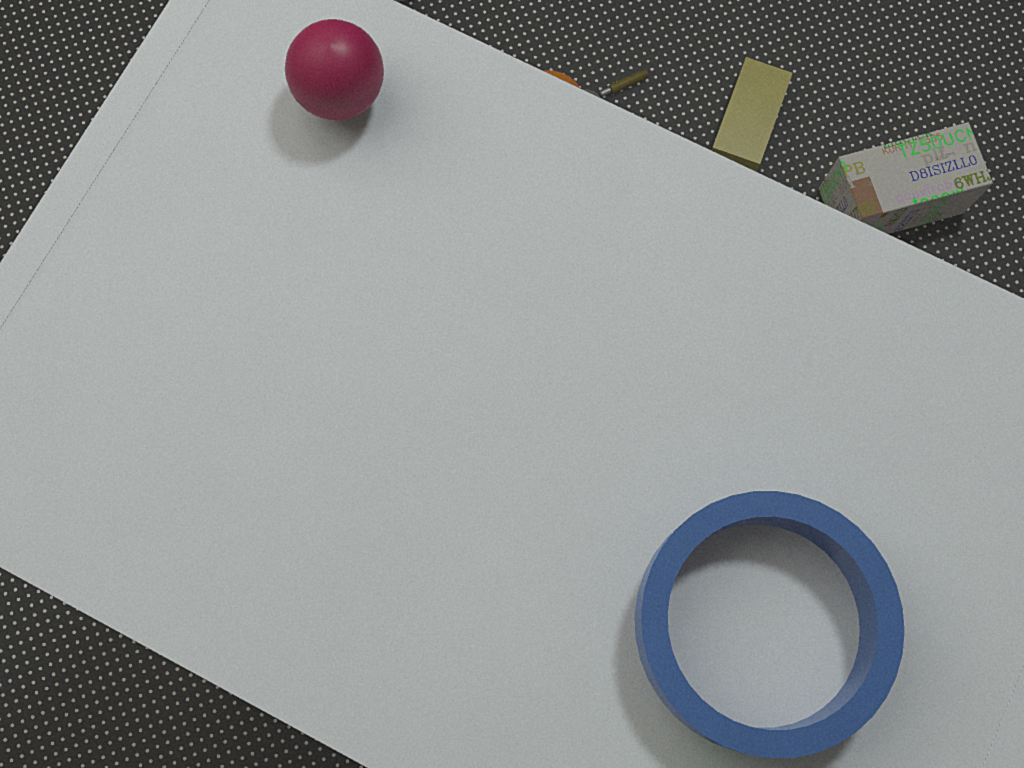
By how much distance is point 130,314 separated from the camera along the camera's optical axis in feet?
1.645

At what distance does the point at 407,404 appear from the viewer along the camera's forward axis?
1.618ft

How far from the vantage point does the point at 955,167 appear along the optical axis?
44.09 inches

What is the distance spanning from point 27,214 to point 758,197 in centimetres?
87.9

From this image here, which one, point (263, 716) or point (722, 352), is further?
point (263, 716)

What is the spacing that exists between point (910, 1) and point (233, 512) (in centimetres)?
100.8

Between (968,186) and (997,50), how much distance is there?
203 mm

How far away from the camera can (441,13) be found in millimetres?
1236

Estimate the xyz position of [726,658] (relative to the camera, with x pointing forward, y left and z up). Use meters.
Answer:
(0.471, -0.081, -0.104)

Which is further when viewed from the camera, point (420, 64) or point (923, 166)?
point (923, 166)

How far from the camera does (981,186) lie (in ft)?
3.663

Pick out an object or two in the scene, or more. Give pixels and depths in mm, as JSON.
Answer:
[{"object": "ball", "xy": [334, 69], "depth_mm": 485}, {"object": "plug", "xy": [625, 83], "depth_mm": 1209}]

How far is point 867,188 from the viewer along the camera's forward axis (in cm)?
111.5

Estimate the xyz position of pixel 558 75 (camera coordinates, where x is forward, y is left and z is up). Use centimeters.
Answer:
(115.5, -4.3, 28.6)

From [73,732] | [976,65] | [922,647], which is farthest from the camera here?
[976,65]

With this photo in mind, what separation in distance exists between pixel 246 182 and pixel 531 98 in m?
0.124

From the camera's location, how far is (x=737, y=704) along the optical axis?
46.7cm

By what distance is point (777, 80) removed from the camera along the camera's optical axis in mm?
1189
